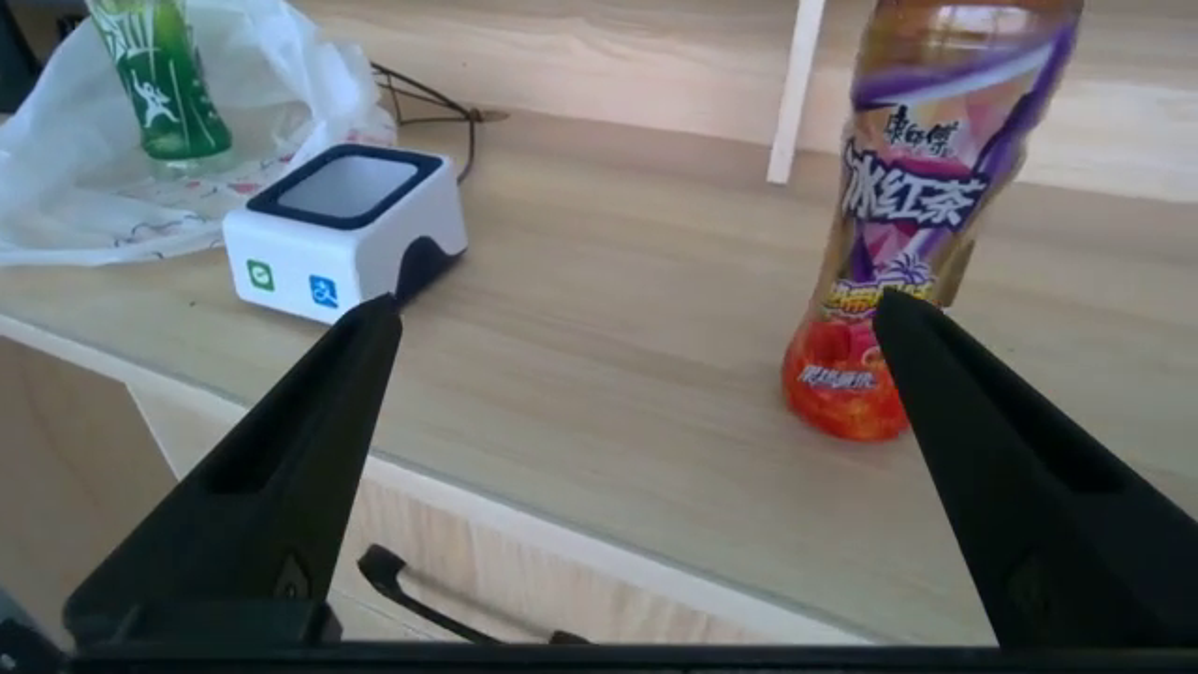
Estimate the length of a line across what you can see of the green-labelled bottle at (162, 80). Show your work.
Physical size ≈ 6.4 cm
Edges: (126, 95), (199, 67)
Size in pixels = √((199 - 126)² + (95 - 67)²) = 78 px
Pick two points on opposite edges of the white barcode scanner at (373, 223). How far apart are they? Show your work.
Physical size ≈ 14.2 cm
Edges: (228, 264), (459, 199)
Size in pixels = √((459 - 228)² + (264 - 199)²) = 240 px
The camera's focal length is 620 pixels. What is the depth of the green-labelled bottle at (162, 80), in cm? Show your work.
Distance from the camera = focal length · physical size / size in pixels = 620 · 6.4 / 78 = 50.9 cm
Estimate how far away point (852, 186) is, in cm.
23.1
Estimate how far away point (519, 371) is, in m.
0.322
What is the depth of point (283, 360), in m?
0.334
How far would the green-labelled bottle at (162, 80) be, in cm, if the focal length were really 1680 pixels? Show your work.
Distance from the camera = focal length · physical size / size in pixels = 1680 · 6.4 / 78 = 137.8 cm
